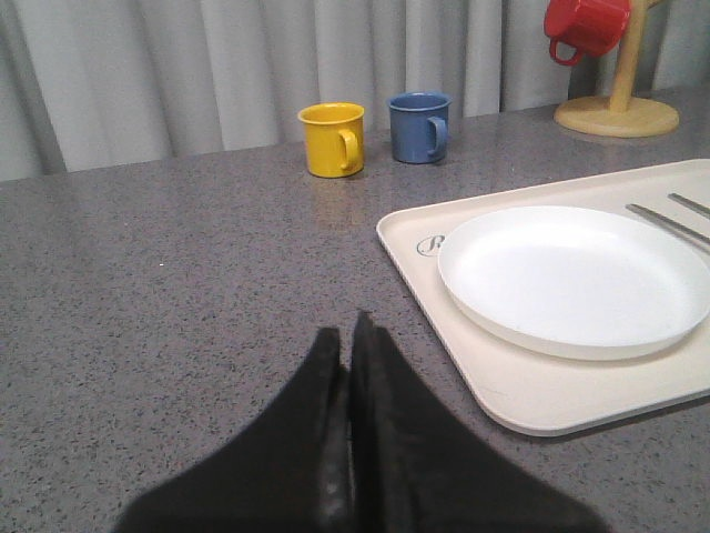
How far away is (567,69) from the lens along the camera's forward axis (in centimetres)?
80.8

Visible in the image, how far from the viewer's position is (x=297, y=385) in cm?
9.4

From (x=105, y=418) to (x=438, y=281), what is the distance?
0.25 meters

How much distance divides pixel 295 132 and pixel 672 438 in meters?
0.60

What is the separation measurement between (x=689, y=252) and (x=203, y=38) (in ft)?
1.90

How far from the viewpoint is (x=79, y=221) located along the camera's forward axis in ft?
1.89

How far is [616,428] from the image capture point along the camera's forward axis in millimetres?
295

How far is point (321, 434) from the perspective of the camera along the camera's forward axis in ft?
0.25

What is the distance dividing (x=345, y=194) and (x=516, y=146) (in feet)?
0.80

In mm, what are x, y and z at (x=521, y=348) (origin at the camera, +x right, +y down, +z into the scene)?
(107, 68, 351)

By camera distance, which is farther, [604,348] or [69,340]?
[69,340]

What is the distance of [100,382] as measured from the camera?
13.94 inches

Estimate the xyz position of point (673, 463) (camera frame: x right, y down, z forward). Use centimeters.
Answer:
(15.9, 11.0, 27.3)

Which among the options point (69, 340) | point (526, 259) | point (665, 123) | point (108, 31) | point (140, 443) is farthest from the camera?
point (665, 123)

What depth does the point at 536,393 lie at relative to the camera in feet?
1.04

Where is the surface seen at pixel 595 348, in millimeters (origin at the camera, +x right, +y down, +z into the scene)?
(142, 63, 326)

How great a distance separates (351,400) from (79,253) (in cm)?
47.5

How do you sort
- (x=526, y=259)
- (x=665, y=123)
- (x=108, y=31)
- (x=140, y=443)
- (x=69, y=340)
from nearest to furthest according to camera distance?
(x=140, y=443) → (x=69, y=340) → (x=526, y=259) → (x=108, y=31) → (x=665, y=123)

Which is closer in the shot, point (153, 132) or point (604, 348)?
point (604, 348)

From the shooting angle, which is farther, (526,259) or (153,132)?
(153,132)

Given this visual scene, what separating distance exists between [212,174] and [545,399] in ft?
1.60

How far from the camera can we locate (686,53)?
33.04 inches

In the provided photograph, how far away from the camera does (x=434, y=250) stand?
46.8cm
